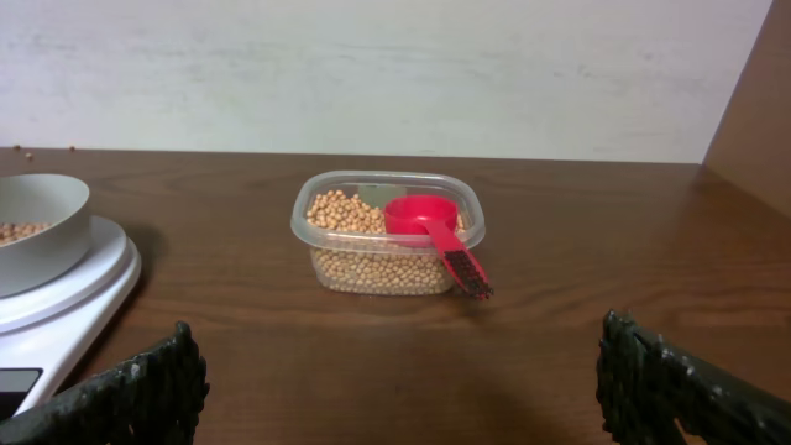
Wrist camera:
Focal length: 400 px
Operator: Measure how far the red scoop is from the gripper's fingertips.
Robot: 275 millimetres.
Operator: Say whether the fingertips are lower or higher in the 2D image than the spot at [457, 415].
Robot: Higher.
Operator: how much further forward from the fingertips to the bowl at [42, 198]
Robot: 237 millimetres.
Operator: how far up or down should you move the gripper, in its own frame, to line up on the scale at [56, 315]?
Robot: Down by 108 millimetres.
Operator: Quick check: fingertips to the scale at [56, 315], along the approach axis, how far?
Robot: 155 millimetres.
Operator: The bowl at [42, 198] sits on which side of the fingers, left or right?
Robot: Left.
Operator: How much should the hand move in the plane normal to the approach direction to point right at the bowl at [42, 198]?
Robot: Left by 294 millimetres, down by 50 millimetres.
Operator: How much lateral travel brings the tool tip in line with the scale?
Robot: Left by 240 millimetres.
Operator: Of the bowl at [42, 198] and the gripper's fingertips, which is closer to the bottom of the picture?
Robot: The gripper's fingertips.
